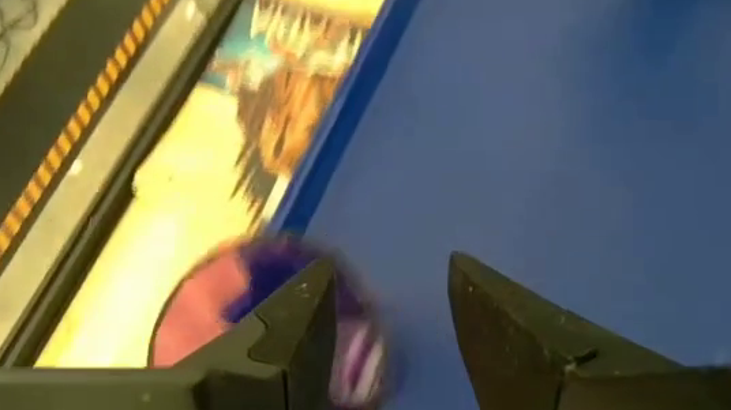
Query: Pixel (652,112) is how far from the camera? A rough figure will do. Tell me briefly.
Result: Close to 32 cm.
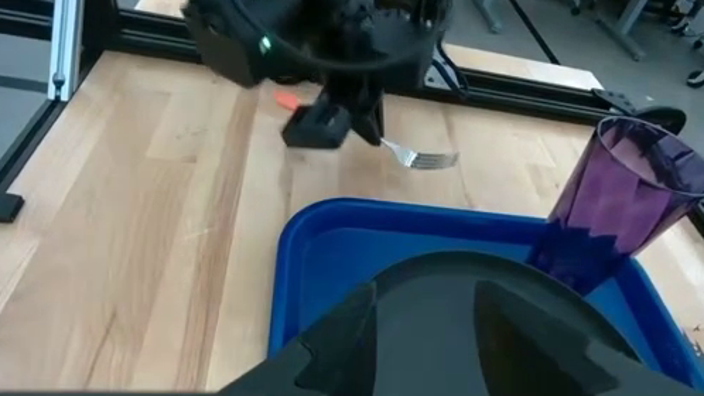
Query: Pixel (31,9) is how far from the camera? A rough figure will do. Tell me briefly.
Result: Close to 56 cm.
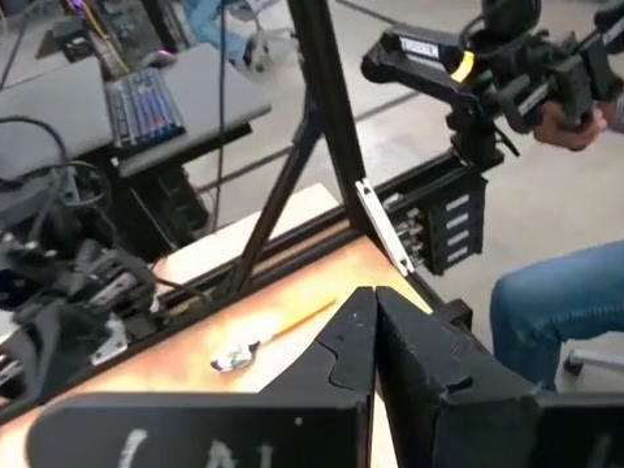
Query: Pixel (239,351) is how far from the camera? A rough figure will do. Tell me briefly.
Result: Close to 58 cm.
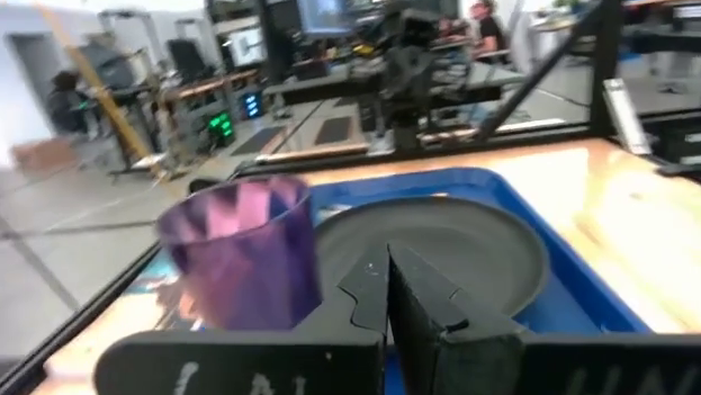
Query: The cup near (242,265) is how far from the camera? A rough figure will do. Tell me briefly.
Result: Close to 19 cm.
